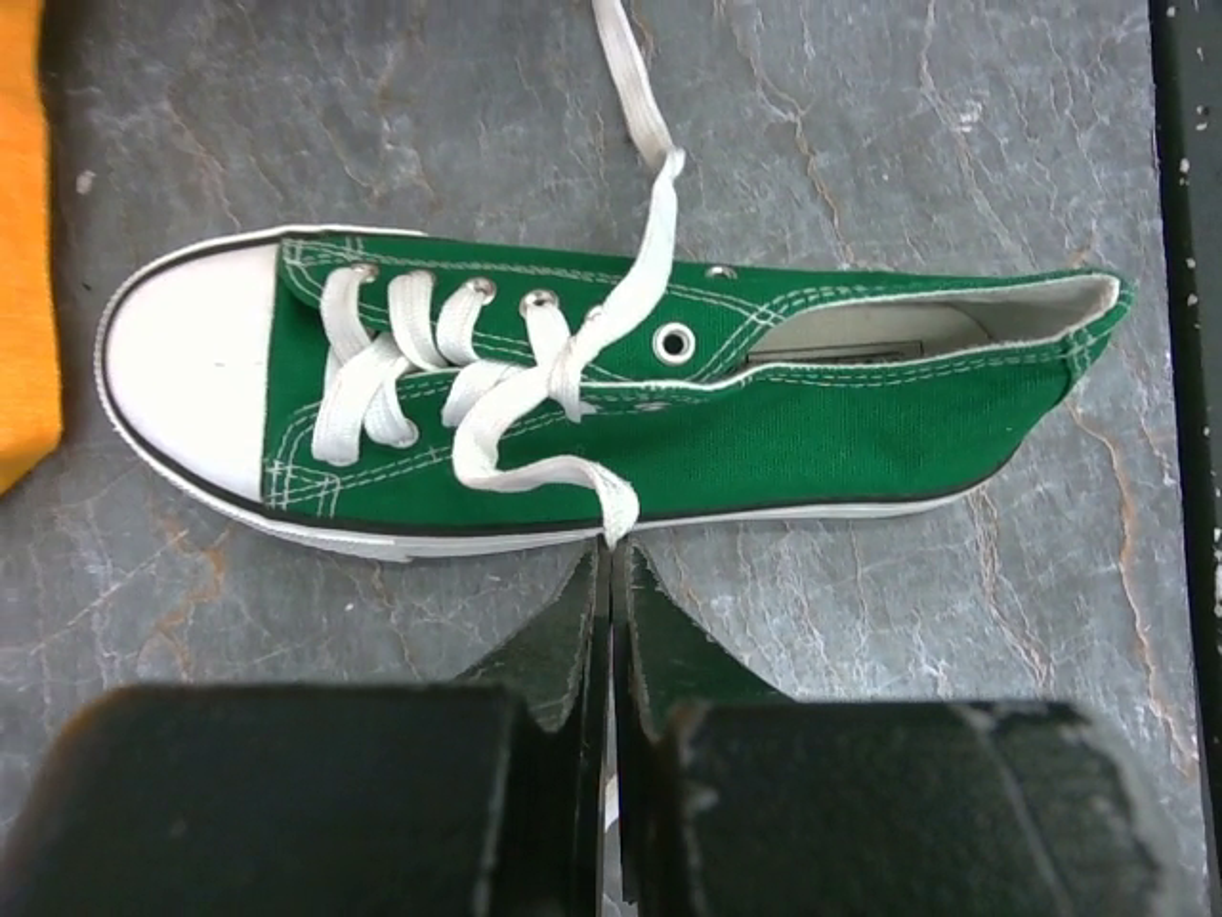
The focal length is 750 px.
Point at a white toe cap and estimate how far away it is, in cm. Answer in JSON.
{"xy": [184, 358], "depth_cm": 19.4}
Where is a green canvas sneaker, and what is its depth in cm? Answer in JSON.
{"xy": [371, 392], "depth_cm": 17.9}
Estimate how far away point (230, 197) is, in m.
0.244
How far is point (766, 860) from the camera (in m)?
0.029
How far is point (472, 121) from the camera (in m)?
0.245
